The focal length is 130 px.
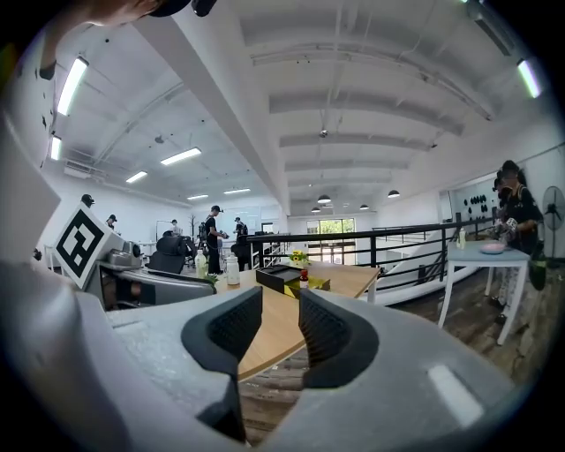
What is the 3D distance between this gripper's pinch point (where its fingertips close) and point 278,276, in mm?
594

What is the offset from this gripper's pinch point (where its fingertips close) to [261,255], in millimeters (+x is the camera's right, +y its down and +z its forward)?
(-213, 366, 1514)

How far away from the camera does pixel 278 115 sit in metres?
2.594

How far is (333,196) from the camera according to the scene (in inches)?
245.82

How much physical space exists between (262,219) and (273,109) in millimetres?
4419

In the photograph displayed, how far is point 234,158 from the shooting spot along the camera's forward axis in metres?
4.232

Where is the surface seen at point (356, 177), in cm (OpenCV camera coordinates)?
(345.8, -202.7, 536.3)

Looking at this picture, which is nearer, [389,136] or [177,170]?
[389,136]

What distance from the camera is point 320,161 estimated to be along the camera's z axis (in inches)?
185.35

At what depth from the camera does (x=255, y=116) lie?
162.2cm

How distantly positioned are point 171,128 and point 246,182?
3.772m

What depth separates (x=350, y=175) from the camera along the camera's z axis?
5.320 meters

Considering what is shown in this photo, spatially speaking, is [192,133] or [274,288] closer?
[274,288]

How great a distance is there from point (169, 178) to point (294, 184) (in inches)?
220.09

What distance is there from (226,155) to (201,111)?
1.876m

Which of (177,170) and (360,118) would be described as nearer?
(360,118)

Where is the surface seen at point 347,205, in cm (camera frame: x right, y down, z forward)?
(332.5, -81.8, 608.9)

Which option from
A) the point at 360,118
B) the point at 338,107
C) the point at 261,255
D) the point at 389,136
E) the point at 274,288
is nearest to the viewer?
the point at 274,288

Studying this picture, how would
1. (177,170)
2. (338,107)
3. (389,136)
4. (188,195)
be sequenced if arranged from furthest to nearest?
(188,195) > (177,170) > (389,136) > (338,107)

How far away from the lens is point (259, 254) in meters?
1.629

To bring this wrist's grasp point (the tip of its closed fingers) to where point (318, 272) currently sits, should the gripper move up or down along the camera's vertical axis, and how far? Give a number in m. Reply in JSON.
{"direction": "down", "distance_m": 0.320}

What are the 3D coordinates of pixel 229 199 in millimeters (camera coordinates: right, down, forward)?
(-2342, -1084, 6055)

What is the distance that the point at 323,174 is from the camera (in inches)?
210.84

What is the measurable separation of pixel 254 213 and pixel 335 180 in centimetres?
393.0

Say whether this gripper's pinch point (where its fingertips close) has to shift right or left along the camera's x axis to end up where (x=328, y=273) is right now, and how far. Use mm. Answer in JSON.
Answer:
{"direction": "right", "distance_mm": 361}

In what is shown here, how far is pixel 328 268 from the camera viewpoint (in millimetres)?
996

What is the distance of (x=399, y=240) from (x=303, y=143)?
635.3cm
